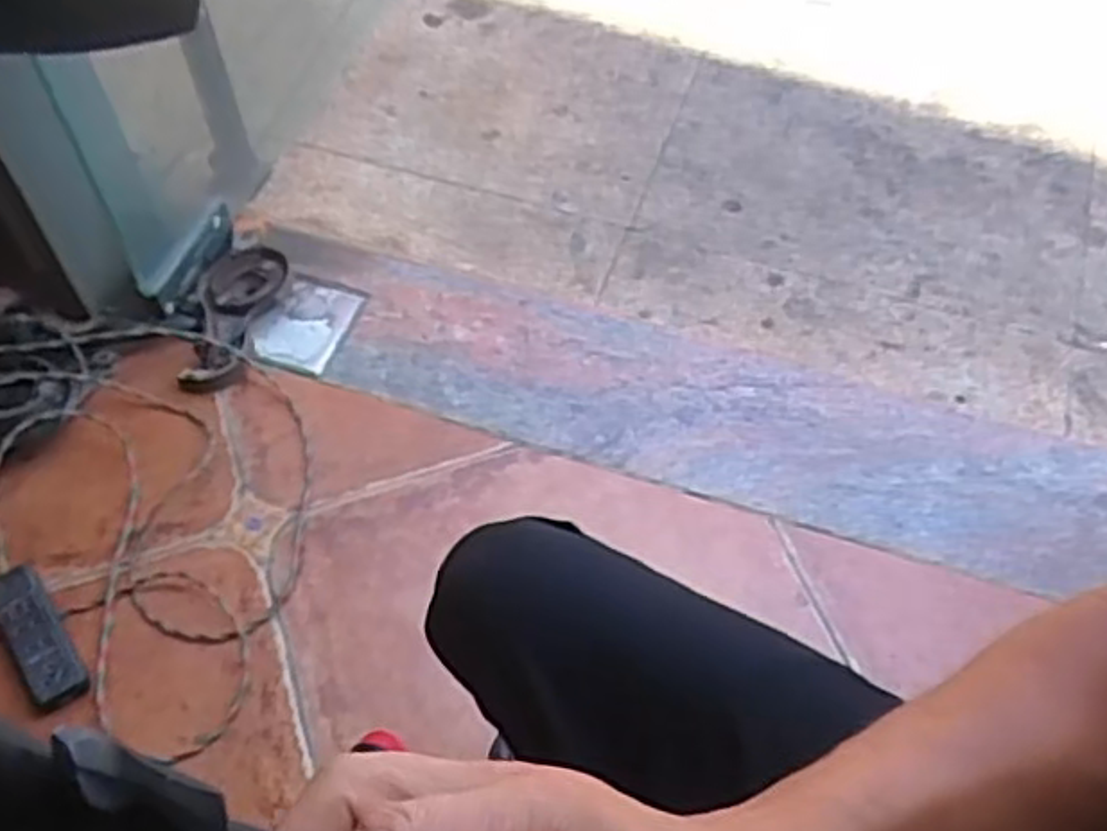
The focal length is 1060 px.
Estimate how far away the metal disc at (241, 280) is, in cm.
121.3
